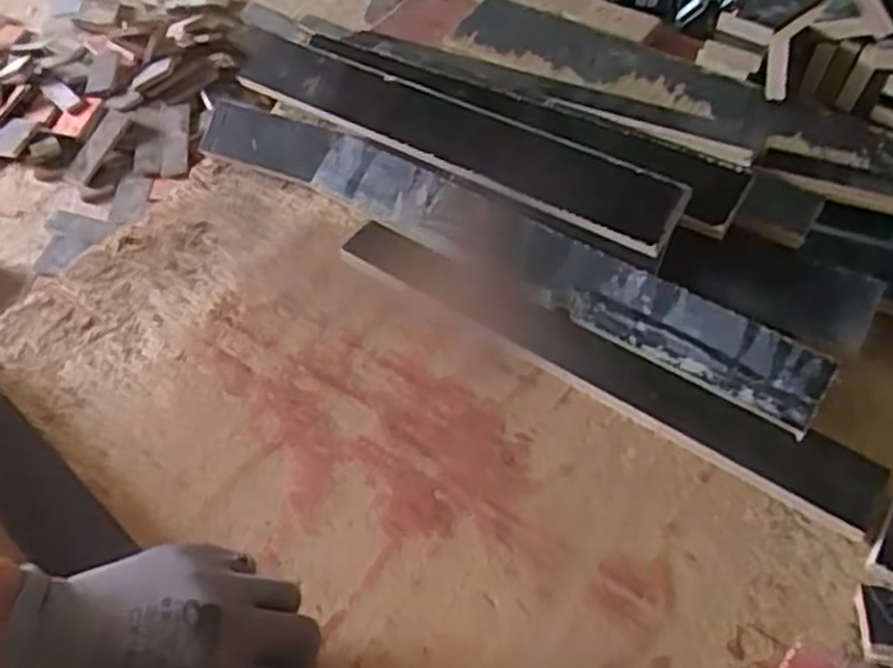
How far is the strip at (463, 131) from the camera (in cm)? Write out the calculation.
Endpoints: (244, 64), (676, 225)
True size ≈ 33.4 cm
Apparent size = √((676 - 244)² + (225 - 64)²) = 461 px
Focal length ≈ 800 px
Depth = focal length × true size / apparent size = 800 × 33.4 / 461 = 58.0 cm
